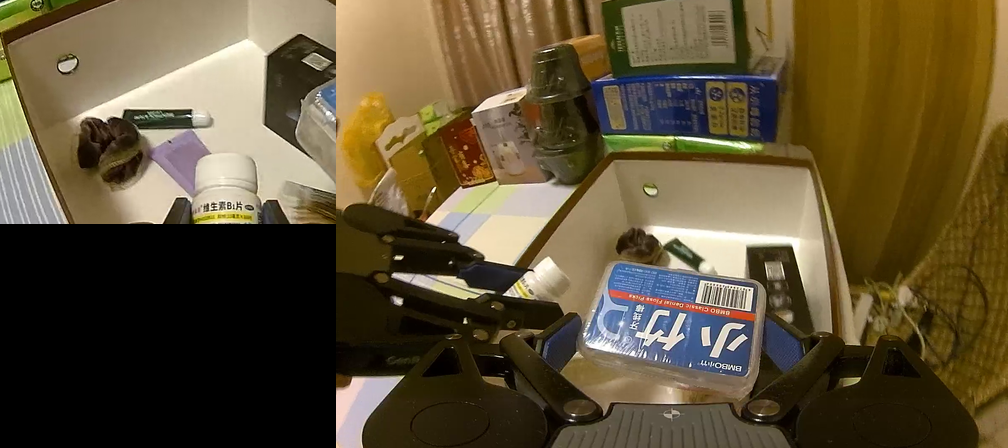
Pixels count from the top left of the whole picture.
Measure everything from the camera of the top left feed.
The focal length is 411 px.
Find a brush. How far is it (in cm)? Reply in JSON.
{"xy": [319, 205], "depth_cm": 27.8}
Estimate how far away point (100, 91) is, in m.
0.379
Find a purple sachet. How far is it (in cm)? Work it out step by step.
Pixel: (180, 156)
Endpoints: (168, 175), (201, 141)
Size in the image = √((201 - 168)² + (175 - 141)²) = 47 px
Real size ≈ 4.0 cm
Distance = focal length · real size / size in the image = 411 · 4.0 / 47 = 35.0 cm
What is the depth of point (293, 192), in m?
0.285
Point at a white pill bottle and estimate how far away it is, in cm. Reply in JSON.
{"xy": [225, 218], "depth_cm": 13.8}
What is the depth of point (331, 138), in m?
0.163
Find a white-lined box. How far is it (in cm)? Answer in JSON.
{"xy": [148, 17], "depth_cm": 36.1}
